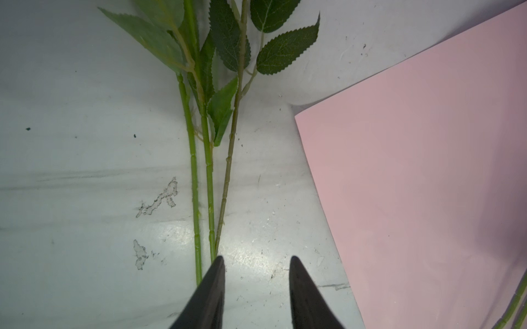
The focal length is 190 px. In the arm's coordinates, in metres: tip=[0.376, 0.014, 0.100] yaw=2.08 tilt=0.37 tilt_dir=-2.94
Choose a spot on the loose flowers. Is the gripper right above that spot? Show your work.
Loose flowers: at (209, 185)
Where the gripper would land: (247, 208)
Gap right in the image ~ -0.034 m
Gap up in the image ~ 0.023 m
Image right, in the arm's axes = (cos(yaw), sin(yaw)) = (cos(2.08), sin(2.08)) = (-0.487, 0.873)
Image up, in the arm's axes = (-sin(yaw), cos(yaw)) = (-0.873, -0.487)
Move = gap right * image right + gap up * image up = -0.034 * (-0.487, 0.873) + 0.023 * (-0.873, -0.487) = (-0.004, -0.041) m
Goal = tip + move = (0.376, 0.014) + (-0.004, -0.041) = (0.372, -0.027) m
Distance to move = sqrt((-0.004)**2 + (-0.041)**2) = 0.041 m
Lined up (within 0.02 m)? 0.041 >= 0.02, so no
